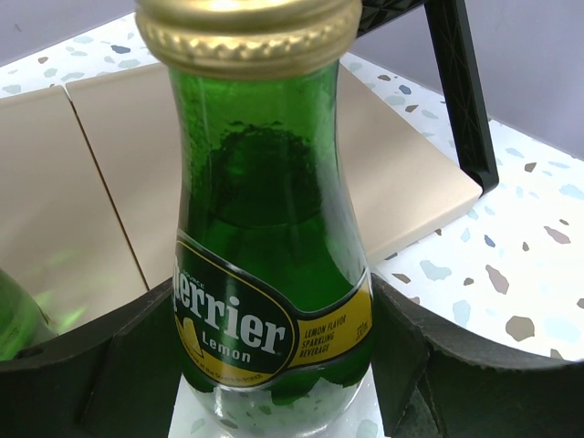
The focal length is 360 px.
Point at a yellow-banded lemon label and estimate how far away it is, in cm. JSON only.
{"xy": [244, 335], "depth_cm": 8.7}
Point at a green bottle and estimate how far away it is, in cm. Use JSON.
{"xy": [272, 300], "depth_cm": 8.3}
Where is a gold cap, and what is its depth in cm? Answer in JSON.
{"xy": [240, 40], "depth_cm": 5.4}
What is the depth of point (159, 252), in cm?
20.6
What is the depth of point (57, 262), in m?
0.197
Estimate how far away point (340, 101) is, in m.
0.302
